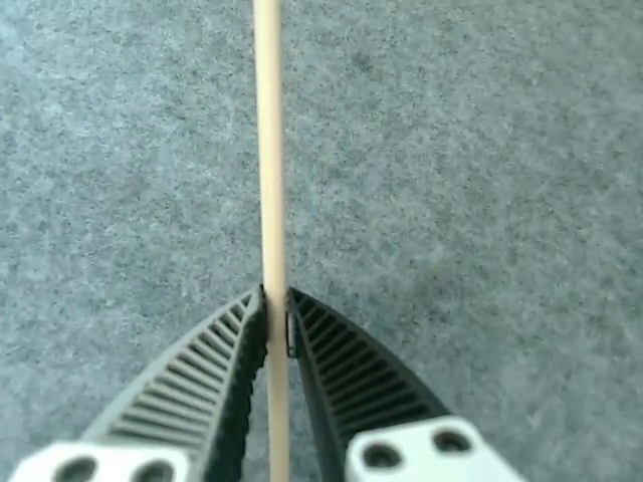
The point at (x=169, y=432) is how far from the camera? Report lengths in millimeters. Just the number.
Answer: 81
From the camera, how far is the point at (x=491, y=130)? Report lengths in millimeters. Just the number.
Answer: 206
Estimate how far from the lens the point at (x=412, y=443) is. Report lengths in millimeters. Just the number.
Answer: 75
